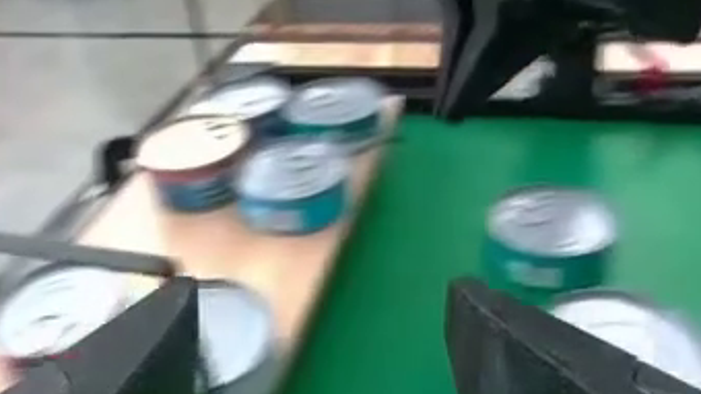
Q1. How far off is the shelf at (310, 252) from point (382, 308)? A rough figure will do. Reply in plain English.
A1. It's about 7 centimetres.

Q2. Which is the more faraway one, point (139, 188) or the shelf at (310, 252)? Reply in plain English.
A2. Point (139, 188) sits farther back.

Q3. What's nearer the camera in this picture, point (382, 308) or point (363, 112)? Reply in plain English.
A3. It looks like point (382, 308) is nearer.

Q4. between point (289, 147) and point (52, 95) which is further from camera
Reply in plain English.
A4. Point (52, 95).

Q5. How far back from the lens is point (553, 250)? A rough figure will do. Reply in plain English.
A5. Around 46 centimetres.

